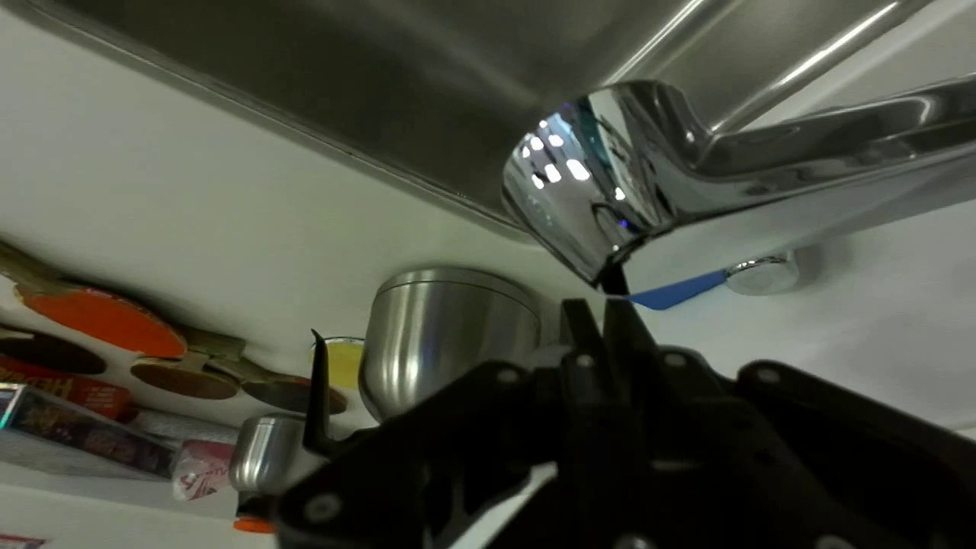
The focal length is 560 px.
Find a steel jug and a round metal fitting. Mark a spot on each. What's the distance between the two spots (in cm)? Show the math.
Steel jug: at (449, 335), depth ≈ 46.7 cm
Round metal fitting: at (762, 275), depth ≈ 34.5 cm
Offset across the image ≈ 20.8 cm
Depth offset = 46.7 - 34.5 = 12.2 cm
Distance = √(offset across the image² + depth offset²) = √(20.8² + 12.2²) = 24.1 cm
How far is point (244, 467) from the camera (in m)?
0.910
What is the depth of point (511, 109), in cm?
47.6
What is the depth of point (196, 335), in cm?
66.3
